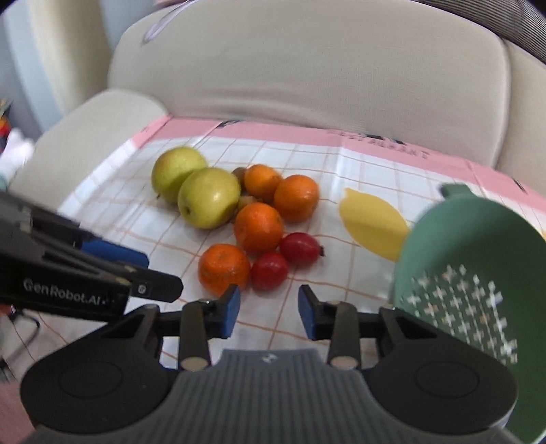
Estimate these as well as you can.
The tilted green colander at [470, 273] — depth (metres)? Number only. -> 0.196
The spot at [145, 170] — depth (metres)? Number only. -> 0.370
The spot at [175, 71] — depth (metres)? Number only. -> 0.480
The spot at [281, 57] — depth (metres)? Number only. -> 0.403
